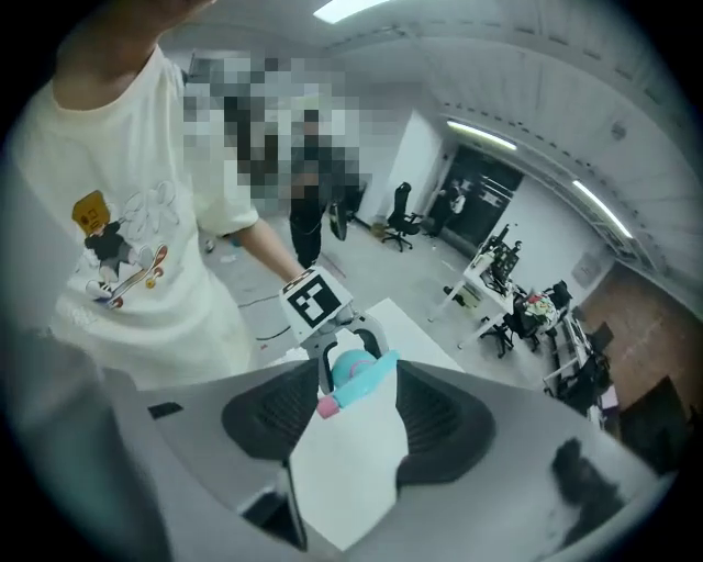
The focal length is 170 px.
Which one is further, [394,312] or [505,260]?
[505,260]

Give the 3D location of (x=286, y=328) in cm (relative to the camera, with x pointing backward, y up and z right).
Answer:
(-142.2, -43.3, -64.2)

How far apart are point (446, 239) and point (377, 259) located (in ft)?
9.785

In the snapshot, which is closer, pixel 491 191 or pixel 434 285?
pixel 434 285

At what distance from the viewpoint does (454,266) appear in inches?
130.24

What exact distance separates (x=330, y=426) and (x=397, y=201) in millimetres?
3132

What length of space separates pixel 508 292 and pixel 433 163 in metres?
3.320

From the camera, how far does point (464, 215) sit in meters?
3.897

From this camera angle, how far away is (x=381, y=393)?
1.645ft

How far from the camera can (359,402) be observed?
465 millimetres

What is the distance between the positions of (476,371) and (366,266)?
6.493 feet

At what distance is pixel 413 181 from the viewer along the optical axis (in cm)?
313.6

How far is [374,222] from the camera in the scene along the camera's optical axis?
3284 millimetres

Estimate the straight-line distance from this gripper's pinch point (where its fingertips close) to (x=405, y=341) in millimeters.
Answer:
654

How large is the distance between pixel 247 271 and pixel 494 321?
2713mm

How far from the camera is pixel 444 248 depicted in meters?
3.900

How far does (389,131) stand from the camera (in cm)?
224.4

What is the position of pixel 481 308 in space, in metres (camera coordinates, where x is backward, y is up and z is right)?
(-2.439, -0.473, 2.154)

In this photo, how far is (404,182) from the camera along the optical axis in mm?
2633

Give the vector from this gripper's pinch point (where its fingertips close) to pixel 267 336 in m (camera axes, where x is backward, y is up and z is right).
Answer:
(-1.206, -0.429, -0.771)

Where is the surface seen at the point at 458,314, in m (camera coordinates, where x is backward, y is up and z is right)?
(-2.180, -0.483, 1.494)

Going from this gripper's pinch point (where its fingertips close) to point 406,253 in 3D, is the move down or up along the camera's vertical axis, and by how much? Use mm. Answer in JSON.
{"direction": "up", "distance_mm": 600}

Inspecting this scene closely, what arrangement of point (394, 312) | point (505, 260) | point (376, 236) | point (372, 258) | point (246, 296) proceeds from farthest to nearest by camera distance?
point (376, 236) → point (372, 258) → point (246, 296) → point (505, 260) → point (394, 312)

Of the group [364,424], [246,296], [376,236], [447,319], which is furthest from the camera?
[376,236]

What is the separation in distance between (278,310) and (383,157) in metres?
2.986

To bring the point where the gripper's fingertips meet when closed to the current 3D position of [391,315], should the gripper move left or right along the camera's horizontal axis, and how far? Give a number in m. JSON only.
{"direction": "right", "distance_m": 0.176}
